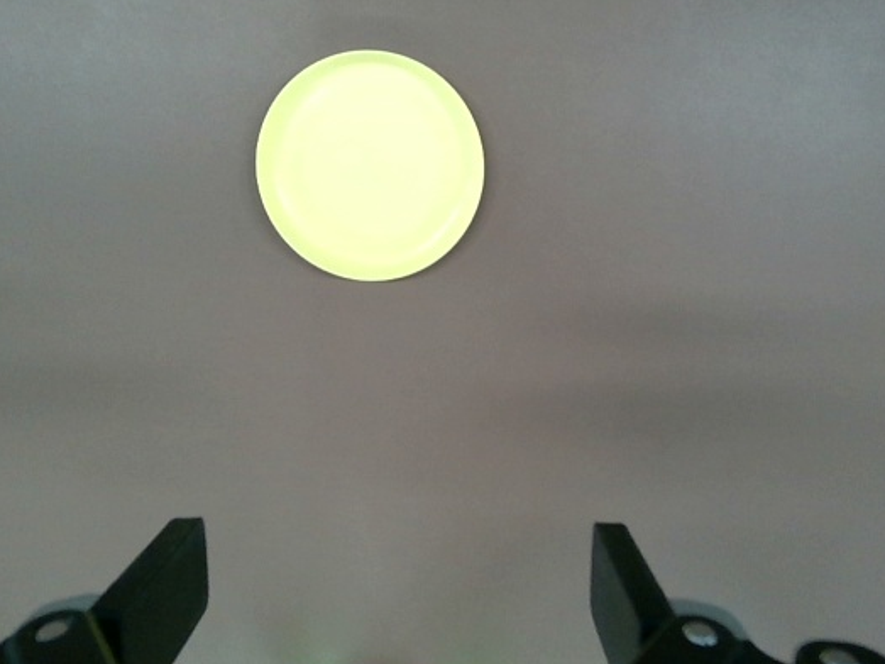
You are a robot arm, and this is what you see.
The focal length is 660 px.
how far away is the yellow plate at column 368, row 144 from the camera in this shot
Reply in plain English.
The camera is 54.2 cm from the yellow plate at column 368, row 144.

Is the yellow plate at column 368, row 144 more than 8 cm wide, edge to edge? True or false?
true

